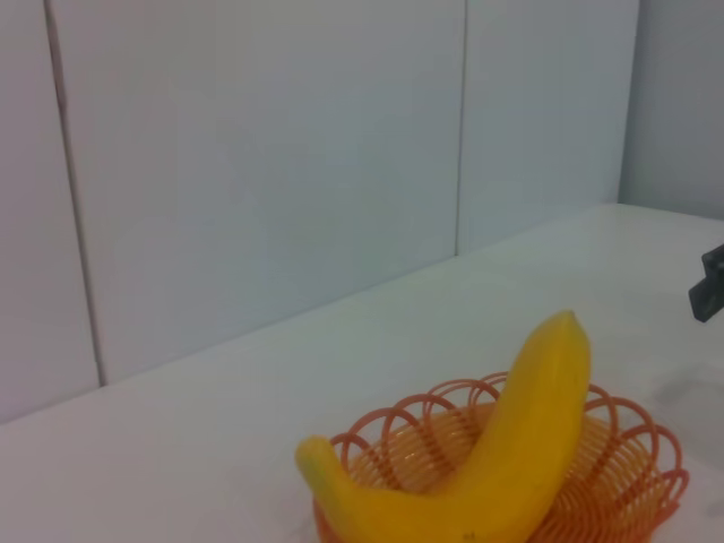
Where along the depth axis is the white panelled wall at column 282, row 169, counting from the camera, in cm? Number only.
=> 51.1
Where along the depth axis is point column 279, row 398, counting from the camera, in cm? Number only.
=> 43.9
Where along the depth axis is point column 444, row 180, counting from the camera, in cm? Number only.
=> 65.5
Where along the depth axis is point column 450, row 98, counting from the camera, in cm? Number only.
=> 63.0
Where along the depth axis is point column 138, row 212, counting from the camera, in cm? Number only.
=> 43.8
